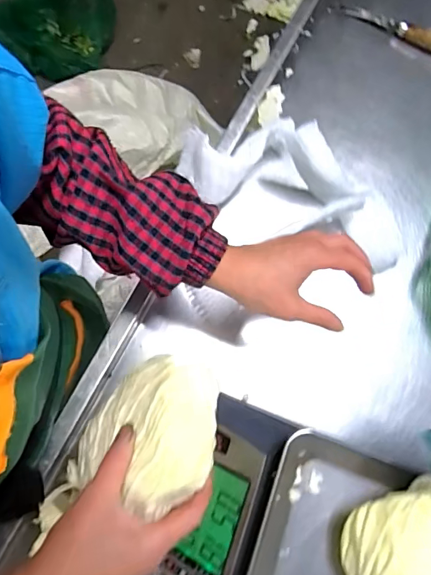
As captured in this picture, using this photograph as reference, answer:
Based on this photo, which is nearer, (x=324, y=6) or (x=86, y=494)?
(x=86, y=494)

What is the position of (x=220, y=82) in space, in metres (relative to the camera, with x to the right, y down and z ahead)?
(0.015, -0.647, 1.364)

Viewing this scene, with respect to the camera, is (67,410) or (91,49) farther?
(91,49)

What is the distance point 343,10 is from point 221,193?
38.6cm

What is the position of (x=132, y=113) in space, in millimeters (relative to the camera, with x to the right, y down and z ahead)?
(-177, -372, 920)

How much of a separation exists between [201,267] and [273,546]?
255 mm

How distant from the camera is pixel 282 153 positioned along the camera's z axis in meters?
0.603

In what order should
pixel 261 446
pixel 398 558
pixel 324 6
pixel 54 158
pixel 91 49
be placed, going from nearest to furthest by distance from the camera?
1. pixel 54 158
2. pixel 398 558
3. pixel 261 446
4. pixel 324 6
5. pixel 91 49

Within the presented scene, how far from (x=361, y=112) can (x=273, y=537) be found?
55.5 centimetres

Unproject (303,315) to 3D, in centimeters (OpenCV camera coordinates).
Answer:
(7.5, 2.3, 39.1)

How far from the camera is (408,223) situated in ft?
1.992

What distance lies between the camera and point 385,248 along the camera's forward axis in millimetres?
579

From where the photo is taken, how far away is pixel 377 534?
0.373 meters

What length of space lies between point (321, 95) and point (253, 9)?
39.77 inches

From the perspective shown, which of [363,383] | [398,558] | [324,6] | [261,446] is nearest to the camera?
[398,558]

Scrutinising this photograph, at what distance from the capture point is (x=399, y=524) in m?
0.372

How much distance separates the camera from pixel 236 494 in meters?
0.457

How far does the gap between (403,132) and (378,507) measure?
0.501m

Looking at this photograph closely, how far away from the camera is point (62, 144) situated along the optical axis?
0.323 metres

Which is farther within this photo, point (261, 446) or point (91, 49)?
point (91, 49)

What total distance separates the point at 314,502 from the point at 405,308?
0.277 metres

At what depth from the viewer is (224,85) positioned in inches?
53.64

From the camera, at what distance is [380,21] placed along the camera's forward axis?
0.666 m
